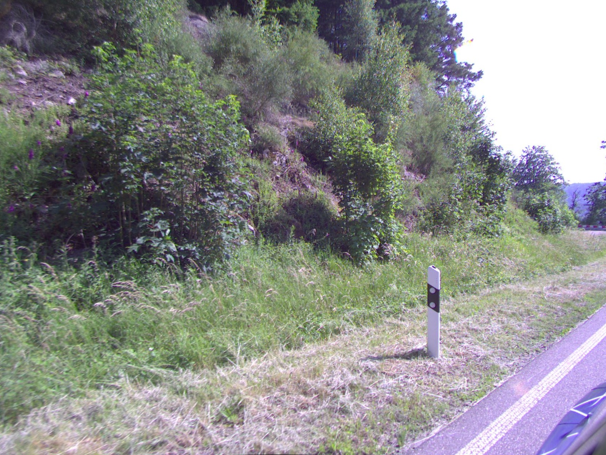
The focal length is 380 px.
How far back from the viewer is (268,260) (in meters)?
7.05

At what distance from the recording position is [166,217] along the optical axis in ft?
18.4

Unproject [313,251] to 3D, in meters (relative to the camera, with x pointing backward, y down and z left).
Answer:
(-8.02, 0.49, -0.21)

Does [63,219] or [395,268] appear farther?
[395,268]

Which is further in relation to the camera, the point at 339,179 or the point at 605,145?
the point at 605,145

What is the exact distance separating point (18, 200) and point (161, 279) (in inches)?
107

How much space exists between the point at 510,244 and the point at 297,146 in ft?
26.5

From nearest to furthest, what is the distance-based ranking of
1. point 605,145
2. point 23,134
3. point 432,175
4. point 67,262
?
point 67,262, point 23,134, point 432,175, point 605,145

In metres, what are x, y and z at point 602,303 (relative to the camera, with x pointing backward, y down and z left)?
(-7.45, 1.38, -5.62)

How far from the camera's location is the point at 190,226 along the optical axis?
6228mm

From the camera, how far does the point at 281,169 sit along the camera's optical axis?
10353 mm

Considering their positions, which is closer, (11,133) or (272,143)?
(11,133)

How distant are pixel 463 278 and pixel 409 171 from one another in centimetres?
620

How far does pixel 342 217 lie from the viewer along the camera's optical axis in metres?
9.74

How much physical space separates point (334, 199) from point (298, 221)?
2319 millimetres

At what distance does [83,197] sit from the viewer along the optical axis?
5.93 meters

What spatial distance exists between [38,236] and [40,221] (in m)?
0.37

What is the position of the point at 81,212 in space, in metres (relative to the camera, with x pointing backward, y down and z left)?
(-5.00, -0.20, 3.05)

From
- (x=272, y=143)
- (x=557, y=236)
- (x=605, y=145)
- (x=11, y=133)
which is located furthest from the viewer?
(x=605, y=145)

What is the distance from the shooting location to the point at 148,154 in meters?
6.17

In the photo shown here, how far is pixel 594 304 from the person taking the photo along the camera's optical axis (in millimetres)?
7555

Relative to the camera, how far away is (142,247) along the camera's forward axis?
5.57m

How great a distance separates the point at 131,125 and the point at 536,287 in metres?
8.89
